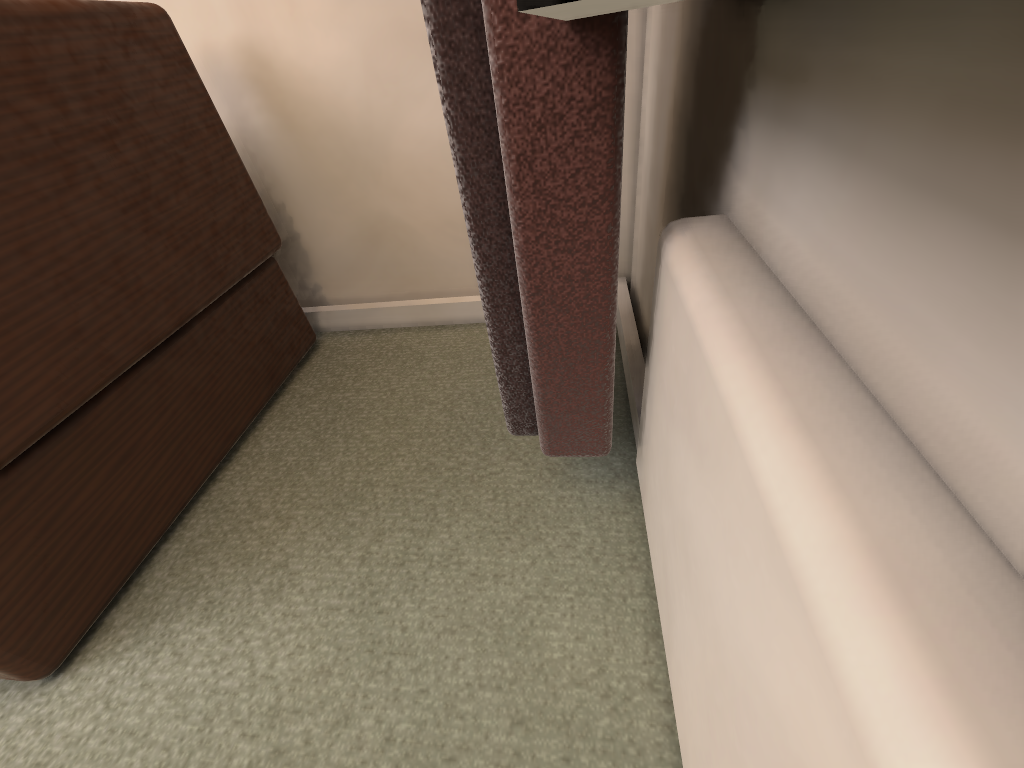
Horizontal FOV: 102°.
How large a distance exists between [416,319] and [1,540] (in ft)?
3.599

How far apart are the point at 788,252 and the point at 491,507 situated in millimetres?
732

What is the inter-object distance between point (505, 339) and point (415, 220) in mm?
945

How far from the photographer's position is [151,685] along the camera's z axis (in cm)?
73.1

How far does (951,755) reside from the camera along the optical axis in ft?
0.478

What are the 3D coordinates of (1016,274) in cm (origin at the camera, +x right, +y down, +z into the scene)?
(21.9, -4.7, 17.9)

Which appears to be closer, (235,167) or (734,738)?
(734,738)

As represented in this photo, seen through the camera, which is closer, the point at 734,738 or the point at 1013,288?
the point at 1013,288

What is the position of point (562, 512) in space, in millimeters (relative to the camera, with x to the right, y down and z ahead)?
(108, 275, 883)

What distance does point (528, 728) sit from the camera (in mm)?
618

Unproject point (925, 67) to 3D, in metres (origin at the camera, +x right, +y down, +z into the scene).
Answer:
(0.222, -0.170, 0.222)

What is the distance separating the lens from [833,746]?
188 millimetres

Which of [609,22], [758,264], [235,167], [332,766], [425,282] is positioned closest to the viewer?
[609,22]

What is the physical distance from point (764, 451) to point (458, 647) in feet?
2.166

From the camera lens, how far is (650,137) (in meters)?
1.004

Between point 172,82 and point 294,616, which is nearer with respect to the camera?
point 294,616

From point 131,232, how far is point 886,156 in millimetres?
1228

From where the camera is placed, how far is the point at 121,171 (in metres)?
0.864

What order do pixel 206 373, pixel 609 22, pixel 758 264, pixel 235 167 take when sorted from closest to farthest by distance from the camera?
pixel 609 22 < pixel 758 264 < pixel 206 373 < pixel 235 167

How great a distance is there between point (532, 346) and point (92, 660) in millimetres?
1016

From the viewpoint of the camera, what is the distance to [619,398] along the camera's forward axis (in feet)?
3.676

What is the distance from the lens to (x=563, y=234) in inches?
19.09

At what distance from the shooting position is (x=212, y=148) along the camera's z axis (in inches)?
42.71
